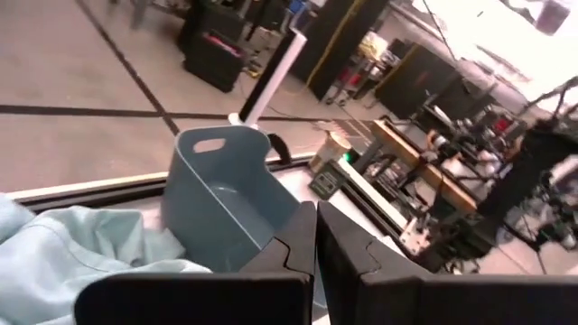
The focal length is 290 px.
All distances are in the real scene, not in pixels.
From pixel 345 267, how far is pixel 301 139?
120.60 inches

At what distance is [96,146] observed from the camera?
1.529 meters

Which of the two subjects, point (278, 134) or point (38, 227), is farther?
point (278, 134)

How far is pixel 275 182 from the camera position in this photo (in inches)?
19.00

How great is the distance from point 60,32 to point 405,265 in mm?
2962

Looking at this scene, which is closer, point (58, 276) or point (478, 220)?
point (58, 276)

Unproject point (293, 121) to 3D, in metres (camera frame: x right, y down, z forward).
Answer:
(0.035, -0.501, 3.377)

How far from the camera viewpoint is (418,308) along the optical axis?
0.038m

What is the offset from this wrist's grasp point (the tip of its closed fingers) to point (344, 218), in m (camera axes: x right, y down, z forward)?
(0.006, -0.003, -0.021)

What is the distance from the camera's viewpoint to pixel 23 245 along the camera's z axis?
0.221 m

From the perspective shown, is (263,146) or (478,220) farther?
(478,220)

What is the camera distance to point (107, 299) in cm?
3.4

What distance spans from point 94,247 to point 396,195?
2745 mm

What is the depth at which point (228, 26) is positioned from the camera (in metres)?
3.048

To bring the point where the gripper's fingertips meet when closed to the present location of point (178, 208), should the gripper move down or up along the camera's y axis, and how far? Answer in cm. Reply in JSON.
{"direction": "down", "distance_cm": 3.3}

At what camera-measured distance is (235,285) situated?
3.4cm

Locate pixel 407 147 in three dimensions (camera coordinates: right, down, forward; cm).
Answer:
(66.7, -9.9, 166.6)

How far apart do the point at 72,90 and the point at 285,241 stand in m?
2.202

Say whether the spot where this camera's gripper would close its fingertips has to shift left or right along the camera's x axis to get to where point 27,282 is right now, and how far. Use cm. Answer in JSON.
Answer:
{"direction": "left", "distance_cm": 19.1}

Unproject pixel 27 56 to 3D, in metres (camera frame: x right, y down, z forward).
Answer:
(-1.625, -0.670, 1.789)

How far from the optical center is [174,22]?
354.7cm

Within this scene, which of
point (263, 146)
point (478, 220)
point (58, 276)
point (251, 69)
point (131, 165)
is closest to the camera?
point (58, 276)

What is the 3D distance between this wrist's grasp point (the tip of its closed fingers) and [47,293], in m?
0.216

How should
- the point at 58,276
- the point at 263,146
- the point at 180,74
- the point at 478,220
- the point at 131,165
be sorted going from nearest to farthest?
the point at 58,276 < the point at 263,146 < the point at 478,220 < the point at 131,165 < the point at 180,74

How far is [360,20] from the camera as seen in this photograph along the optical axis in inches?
156.61

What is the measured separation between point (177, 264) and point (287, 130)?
2.877m

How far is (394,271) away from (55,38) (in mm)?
2824
